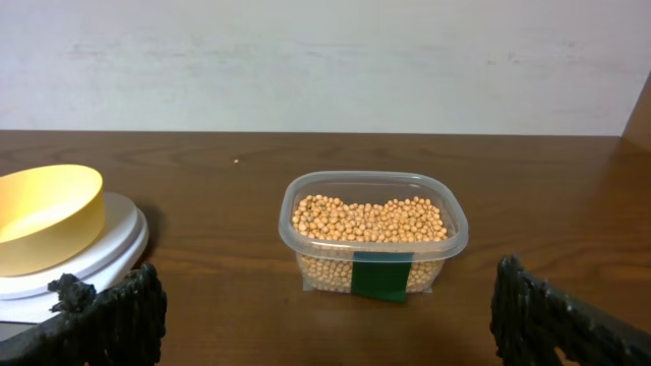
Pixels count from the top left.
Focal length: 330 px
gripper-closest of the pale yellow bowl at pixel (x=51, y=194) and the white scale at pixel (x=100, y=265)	white scale
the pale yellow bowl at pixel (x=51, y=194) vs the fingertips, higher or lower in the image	higher
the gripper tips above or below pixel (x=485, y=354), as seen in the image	above
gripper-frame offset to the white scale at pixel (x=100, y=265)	19.1 cm left, then 11.1 cm down, then 15.1 cm forward
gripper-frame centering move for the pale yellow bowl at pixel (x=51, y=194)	27.1 cm left, then 7.6 cm down
